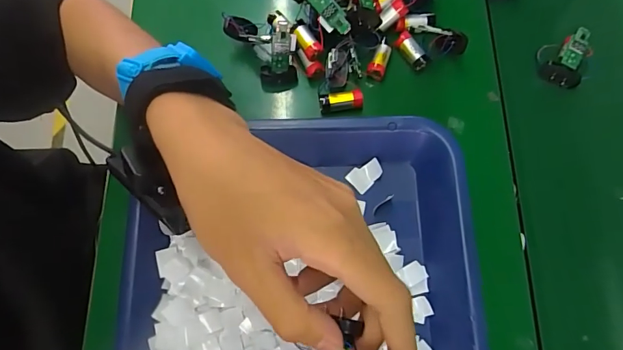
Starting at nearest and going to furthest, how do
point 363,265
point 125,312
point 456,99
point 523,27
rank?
point 363,265 → point 125,312 → point 456,99 → point 523,27

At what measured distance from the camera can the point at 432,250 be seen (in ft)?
1.08

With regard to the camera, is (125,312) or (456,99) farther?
(456,99)

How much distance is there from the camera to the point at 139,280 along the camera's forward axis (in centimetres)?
30.6

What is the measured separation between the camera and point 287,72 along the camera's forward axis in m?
0.36

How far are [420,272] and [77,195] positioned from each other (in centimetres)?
33.1

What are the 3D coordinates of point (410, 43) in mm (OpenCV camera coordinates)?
(88, -117, 368)

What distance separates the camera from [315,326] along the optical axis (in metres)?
0.18

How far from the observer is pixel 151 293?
0.31 meters

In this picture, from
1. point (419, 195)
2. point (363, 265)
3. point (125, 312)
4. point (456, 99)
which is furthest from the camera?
point (456, 99)

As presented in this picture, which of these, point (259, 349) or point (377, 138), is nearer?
point (259, 349)

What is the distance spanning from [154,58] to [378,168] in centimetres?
18.8

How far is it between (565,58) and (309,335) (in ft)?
1.07

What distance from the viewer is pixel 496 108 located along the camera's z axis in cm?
36.7

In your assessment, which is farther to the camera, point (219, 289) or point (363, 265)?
point (219, 289)

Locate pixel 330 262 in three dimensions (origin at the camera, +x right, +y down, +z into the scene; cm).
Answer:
(0.8, 3.6, 16.9)

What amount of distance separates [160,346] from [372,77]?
0.27m

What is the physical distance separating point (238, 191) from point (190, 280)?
0.16m

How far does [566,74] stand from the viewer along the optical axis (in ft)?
1.17

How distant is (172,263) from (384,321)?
19.4cm

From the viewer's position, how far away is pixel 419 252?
1.066 feet

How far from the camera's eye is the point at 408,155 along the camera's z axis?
335mm

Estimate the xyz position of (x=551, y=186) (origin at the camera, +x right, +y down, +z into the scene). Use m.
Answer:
(0.266, 0.013, 0.459)
